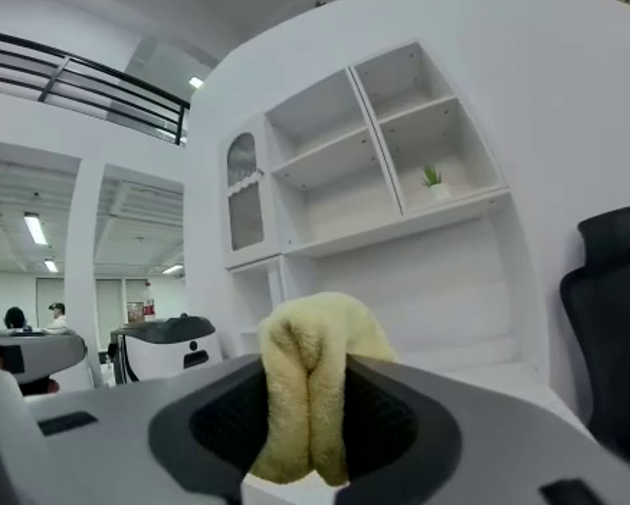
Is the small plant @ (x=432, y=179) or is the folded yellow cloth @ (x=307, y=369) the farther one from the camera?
The small plant

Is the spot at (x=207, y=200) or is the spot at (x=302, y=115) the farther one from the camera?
The spot at (x=207, y=200)

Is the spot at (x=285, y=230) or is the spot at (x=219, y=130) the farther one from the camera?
The spot at (x=219, y=130)

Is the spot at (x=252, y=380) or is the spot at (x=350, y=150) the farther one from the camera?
The spot at (x=350, y=150)

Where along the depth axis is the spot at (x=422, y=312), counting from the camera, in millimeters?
722 mm

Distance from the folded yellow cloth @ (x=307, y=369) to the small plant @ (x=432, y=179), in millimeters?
616 mm

